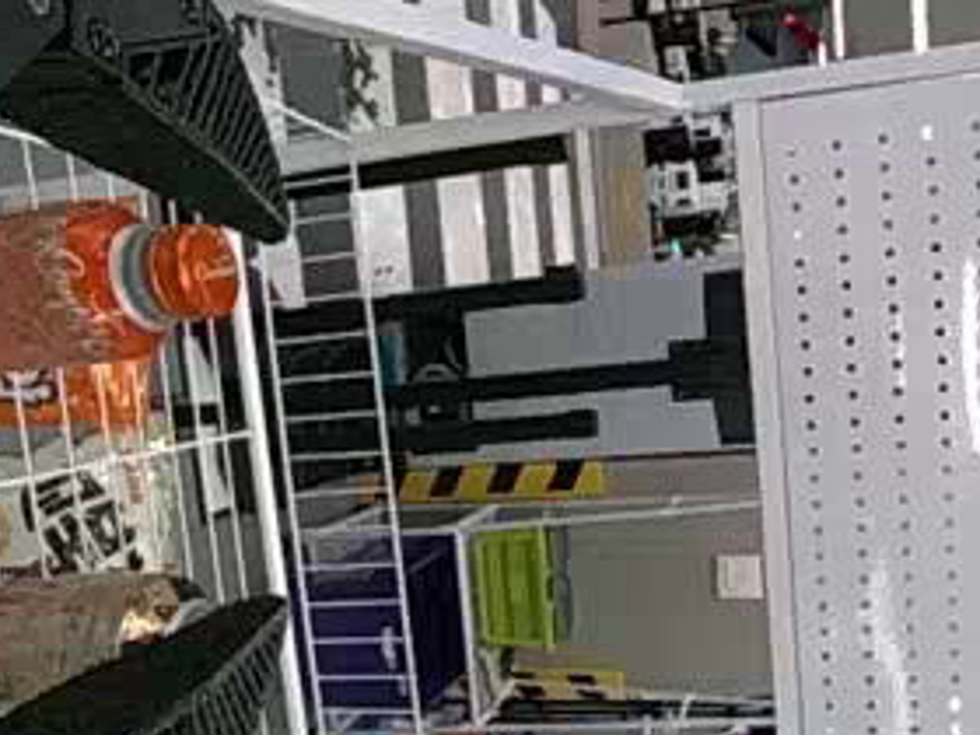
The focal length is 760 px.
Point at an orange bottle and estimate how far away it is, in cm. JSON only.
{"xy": [75, 285], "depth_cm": 28.6}
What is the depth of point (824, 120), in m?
0.434
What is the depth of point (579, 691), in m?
2.229
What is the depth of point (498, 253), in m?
3.269
